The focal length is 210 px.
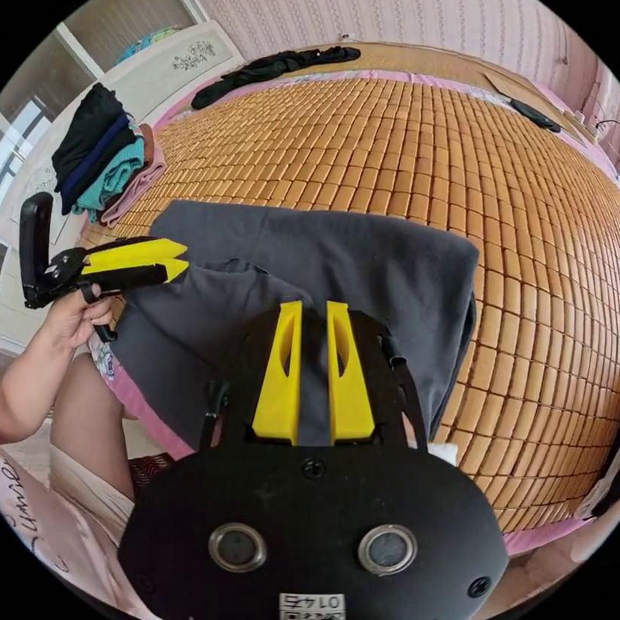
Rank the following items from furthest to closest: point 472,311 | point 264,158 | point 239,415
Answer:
point 264,158 → point 472,311 → point 239,415

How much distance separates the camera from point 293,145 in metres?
0.302

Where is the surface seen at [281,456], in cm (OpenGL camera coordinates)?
(-0.8, -3.9, -4.8)

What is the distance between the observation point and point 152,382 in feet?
0.762

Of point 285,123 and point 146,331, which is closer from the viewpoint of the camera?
point 146,331

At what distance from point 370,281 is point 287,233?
115 millimetres

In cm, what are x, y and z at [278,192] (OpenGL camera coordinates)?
(-4.6, 17.0, -27.5)

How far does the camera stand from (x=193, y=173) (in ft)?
1.197

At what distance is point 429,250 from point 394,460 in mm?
164

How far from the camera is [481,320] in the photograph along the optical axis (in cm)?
16.3

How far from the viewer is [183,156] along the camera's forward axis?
16.07 inches

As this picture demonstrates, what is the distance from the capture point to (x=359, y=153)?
0.849 feet

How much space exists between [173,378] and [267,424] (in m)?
0.232

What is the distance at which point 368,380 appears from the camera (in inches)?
2.87

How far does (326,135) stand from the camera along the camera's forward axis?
11.39 inches

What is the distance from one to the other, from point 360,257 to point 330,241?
0.038 meters

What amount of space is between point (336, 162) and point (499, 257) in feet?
0.835

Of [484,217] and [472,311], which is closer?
[472,311]

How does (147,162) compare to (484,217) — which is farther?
(147,162)

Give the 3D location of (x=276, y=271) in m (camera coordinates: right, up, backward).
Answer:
(-0.037, 0.042, -0.226)

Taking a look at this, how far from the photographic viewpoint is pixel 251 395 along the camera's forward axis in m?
0.068

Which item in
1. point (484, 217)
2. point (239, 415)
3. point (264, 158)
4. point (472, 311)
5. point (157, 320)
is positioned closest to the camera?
point (239, 415)

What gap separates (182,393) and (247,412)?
21.2 cm
